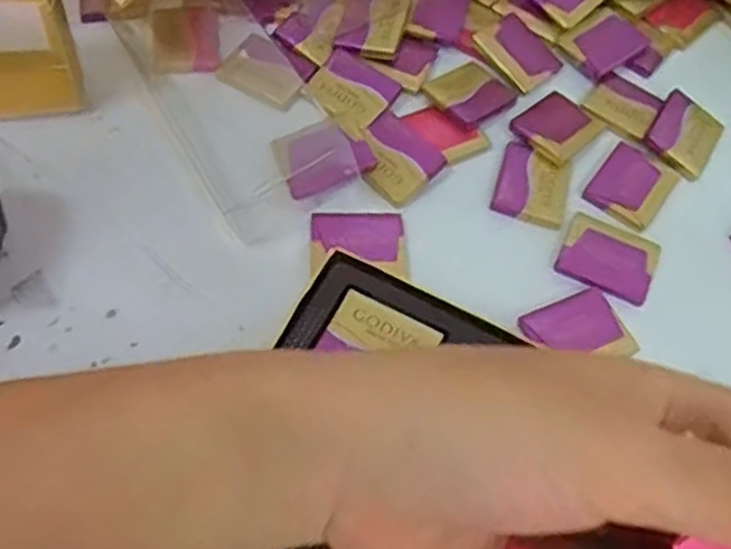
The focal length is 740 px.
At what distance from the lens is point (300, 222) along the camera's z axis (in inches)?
12.51

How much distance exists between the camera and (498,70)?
37.1 centimetres

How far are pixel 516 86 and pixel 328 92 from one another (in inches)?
3.68

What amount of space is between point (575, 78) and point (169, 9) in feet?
0.680

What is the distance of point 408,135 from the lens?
1.135ft

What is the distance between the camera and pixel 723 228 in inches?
13.22

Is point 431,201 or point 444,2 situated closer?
point 431,201

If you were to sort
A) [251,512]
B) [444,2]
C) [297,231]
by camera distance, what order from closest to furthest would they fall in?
[251,512] < [297,231] < [444,2]

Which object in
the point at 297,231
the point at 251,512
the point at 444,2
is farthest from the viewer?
the point at 444,2

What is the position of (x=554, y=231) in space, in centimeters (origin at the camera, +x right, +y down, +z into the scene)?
(8.4, -1.9, 32.9)

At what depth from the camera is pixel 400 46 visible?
368 millimetres

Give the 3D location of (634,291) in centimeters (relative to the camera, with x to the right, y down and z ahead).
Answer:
(11.4, 0.7, 31.5)

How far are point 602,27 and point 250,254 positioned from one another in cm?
22.1

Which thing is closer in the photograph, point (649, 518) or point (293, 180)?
point (649, 518)

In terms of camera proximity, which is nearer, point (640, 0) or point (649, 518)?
point (649, 518)

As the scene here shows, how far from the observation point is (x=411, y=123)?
35.2 centimetres

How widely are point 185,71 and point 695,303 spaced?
0.842 feet

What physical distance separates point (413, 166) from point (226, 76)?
0.104m

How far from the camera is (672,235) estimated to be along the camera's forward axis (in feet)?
1.084

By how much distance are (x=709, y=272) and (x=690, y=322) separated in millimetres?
27

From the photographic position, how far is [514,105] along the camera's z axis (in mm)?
362

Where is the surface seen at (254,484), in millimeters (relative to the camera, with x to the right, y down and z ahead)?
(-24, 46, 163)

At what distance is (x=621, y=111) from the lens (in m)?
0.365
